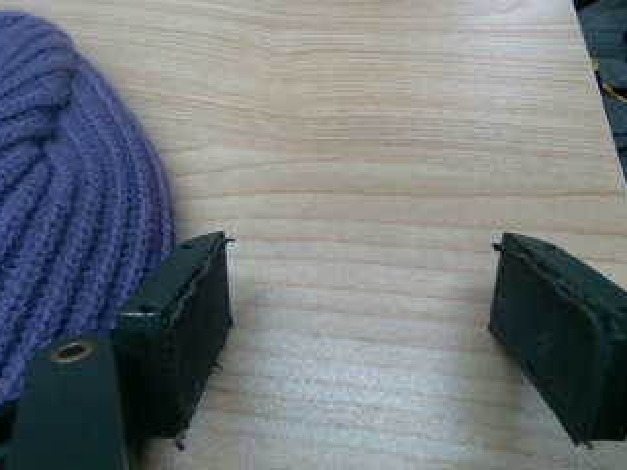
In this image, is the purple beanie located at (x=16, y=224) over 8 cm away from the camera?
Yep
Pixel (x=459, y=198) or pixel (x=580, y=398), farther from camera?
Pixel (x=459, y=198)
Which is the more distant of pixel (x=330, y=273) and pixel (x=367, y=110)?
Pixel (x=367, y=110)
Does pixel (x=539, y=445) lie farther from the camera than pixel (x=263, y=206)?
Nope
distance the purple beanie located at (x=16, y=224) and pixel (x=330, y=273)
Approximately 7.8 cm
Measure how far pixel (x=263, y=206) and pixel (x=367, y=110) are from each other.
Approximately 5.0 cm
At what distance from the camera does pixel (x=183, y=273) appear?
Approximately 7.6 cm
